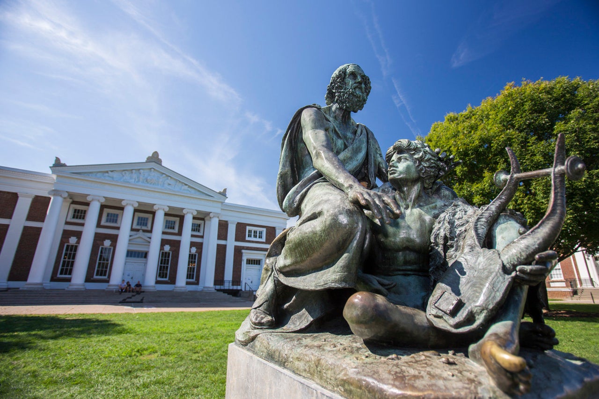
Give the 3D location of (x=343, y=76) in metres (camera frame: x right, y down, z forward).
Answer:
(0.37, -1.04, 2.48)

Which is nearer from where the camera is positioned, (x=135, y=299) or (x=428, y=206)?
(x=428, y=206)

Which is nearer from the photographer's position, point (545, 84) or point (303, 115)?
point (303, 115)

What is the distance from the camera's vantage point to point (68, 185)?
2547cm

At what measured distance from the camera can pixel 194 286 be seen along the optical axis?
28734mm

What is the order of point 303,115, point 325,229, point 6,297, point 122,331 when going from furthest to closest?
point 6,297 → point 122,331 → point 303,115 → point 325,229

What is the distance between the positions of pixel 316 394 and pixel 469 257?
0.87 meters

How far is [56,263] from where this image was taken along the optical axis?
25.4 m

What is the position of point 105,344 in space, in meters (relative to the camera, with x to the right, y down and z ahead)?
(-4.00, 2.99, 6.05)

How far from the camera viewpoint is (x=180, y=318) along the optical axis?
38.2 feet

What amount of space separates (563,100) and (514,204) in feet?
15.7

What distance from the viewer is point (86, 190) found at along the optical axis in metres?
26.0

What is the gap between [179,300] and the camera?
2242 centimetres

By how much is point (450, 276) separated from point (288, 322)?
1013 mm

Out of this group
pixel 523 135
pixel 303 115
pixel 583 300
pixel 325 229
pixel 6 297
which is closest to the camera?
pixel 325 229

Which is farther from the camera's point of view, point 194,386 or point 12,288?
point 12,288

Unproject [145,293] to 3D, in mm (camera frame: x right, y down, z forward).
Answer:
(-12602, 7668, 23922)

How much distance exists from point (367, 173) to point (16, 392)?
4567mm

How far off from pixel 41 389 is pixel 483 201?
42.7 feet

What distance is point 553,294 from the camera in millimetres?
25484

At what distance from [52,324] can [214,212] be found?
74.3 feet

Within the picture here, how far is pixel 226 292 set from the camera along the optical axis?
29344 mm

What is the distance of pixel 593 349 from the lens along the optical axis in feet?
17.9
